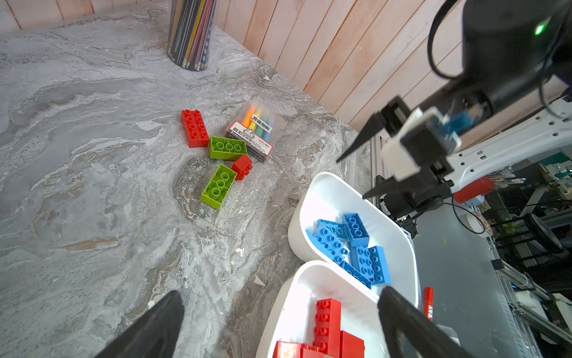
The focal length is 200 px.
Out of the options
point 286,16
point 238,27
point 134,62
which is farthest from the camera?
point 238,27

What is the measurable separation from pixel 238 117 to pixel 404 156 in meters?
0.354

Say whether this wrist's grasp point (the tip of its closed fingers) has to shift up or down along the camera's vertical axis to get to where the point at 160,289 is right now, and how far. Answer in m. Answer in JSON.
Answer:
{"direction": "down", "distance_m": 0.064}

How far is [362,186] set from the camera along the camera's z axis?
0.532 metres

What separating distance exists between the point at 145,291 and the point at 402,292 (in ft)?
1.296

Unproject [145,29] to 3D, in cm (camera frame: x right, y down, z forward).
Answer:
(-29.5, -32.0, 44.1)

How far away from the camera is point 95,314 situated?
203mm

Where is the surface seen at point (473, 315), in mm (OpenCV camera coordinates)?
(470, 295, 482)

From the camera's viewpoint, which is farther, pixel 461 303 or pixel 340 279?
pixel 461 303

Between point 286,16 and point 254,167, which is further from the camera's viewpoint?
point 286,16

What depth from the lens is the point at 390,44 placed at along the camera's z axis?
565 millimetres

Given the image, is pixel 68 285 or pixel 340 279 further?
pixel 340 279

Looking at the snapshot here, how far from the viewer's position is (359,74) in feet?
2.077

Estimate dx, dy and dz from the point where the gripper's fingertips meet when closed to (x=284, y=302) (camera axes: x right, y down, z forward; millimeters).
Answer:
(6, 76, 137)

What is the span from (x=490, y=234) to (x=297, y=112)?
0.807 metres

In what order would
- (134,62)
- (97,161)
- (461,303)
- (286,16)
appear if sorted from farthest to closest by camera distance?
(286,16)
(461,303)
(134,62)
(97,161)

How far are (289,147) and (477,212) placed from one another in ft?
2.596

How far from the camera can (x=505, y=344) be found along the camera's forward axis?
486 mm

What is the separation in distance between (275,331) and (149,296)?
0.486 feet

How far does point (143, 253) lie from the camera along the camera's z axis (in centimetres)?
24.6

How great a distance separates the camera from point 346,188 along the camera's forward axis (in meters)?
0.396

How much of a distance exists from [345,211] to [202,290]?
30.1cm

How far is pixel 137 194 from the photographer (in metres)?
0.275

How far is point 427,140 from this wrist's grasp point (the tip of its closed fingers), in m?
0.162

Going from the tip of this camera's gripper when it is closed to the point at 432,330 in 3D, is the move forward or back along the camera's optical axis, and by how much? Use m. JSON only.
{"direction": "back", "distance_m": 0.028}

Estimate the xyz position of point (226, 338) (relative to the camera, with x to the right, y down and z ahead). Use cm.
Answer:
(-6.4, 17.4, 24.4)

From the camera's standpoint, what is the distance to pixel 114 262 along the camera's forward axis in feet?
0.751
